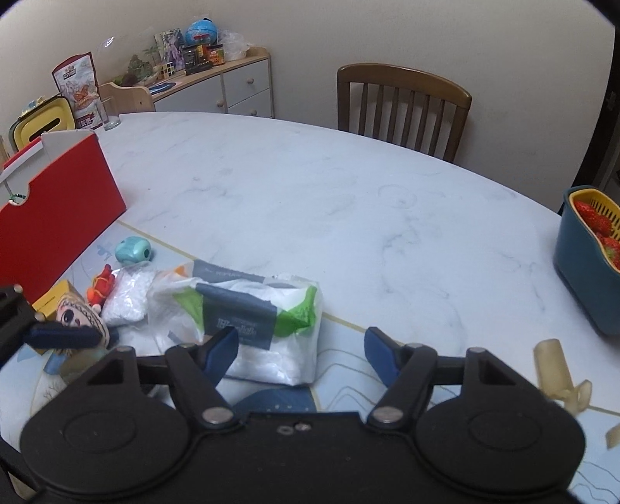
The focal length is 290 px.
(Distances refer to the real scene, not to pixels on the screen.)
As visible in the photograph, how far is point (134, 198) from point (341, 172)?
26.6 cm

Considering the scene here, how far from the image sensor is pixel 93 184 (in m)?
0.25

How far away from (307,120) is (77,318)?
116.2cm

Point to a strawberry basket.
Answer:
[589, 267]

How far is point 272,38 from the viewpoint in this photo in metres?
0.87

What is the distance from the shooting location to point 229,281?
158mm

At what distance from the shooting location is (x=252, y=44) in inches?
35.97

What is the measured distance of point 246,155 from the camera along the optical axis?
36.9 centimetres

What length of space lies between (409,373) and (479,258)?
0.22m

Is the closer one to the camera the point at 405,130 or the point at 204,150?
the point at 204,150

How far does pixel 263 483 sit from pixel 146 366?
0.06 m

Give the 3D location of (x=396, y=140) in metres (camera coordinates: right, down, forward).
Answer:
(0.336, -0.456, 0.952)

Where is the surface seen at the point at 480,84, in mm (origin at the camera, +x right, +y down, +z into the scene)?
(590, -606, 693)

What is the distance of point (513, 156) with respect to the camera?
801mm

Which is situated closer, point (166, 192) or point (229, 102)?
point (166, 192)

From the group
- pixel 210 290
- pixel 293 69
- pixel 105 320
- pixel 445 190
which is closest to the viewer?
pixel 210 290

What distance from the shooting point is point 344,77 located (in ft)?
2.65

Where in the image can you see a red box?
(58,216)

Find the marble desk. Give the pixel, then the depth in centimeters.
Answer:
(310, 186), 31.5 centimeters

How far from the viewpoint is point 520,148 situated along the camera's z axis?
0.76 metres
